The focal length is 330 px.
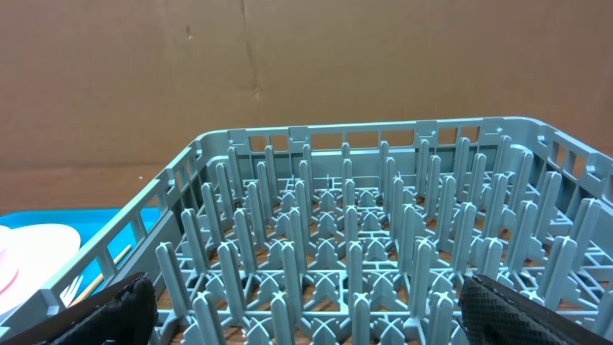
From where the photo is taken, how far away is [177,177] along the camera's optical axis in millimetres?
421

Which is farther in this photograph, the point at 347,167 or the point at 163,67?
the point at 163,67

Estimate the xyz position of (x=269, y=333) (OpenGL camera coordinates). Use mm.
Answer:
(-32, -141, -283)

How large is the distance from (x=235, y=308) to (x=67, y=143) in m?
0.591

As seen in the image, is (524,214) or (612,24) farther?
(612,24)

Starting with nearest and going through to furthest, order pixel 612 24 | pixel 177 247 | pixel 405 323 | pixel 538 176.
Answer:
pixel 405 323 → pixel 177 247 → pixel 538 176 → pixel 612 24

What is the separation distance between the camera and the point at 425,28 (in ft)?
1.704

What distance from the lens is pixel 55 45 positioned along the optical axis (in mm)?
572

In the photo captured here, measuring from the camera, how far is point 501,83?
0.550m

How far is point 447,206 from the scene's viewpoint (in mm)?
358

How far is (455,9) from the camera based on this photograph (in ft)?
1.656

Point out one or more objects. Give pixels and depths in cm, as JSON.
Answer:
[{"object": "grey dish rack", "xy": [372, 254], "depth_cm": 37.0}]

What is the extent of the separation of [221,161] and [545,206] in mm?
431

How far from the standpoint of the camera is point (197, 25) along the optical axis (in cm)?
54.2

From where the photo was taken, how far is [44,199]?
22.09 inches

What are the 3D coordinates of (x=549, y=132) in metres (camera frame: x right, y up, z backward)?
(0.310, 0.051, -0.407)

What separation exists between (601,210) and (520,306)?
36.0 centimetres

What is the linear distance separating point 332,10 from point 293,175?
272mm
